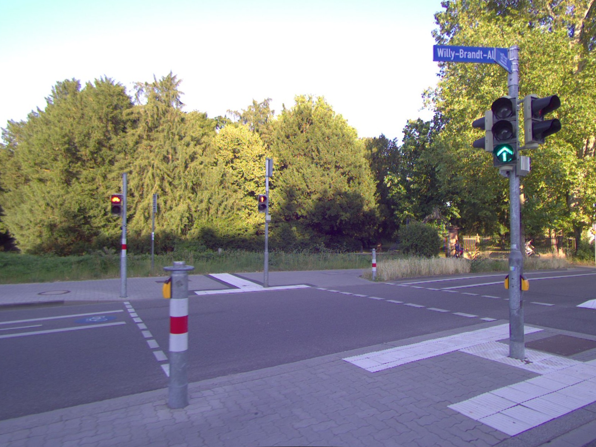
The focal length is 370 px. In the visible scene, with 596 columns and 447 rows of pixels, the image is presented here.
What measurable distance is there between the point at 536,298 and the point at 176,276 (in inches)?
466

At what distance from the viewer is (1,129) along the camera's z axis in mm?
39893

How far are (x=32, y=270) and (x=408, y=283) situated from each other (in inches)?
532

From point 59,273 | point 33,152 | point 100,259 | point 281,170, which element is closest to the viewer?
point 59,273

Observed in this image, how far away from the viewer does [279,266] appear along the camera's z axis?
61.3 ft

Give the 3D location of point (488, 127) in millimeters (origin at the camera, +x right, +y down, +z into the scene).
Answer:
(2426, -1168, 4645)

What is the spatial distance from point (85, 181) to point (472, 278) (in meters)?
30.5

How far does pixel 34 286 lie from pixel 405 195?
41.5 metres

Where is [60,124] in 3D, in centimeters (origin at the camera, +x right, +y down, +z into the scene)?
(-1820, -728, 2844)

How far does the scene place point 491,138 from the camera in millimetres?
4657

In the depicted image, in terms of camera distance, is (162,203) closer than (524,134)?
No

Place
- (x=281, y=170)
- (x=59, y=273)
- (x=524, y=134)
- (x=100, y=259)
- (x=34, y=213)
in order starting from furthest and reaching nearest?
(x=281, y=170), (x=34, y=213), (x=100, y=259), (x=59, y=273), (x=524, y=134)

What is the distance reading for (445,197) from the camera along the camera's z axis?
41860 mm

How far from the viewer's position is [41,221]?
90.1 feet

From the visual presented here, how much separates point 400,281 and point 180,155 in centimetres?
2347

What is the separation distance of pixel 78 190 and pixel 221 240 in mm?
11722

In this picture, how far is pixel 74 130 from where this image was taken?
29.7 meters

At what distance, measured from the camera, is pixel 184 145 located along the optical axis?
102 ft

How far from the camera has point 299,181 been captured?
3513 centimetres

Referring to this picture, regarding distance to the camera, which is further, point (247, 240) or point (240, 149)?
point (240, 149)

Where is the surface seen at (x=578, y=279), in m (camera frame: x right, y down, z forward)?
(10.15, 1.96, 13.13)

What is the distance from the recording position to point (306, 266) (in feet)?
63.1

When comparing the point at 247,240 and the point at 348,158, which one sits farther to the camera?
the point at 348,158
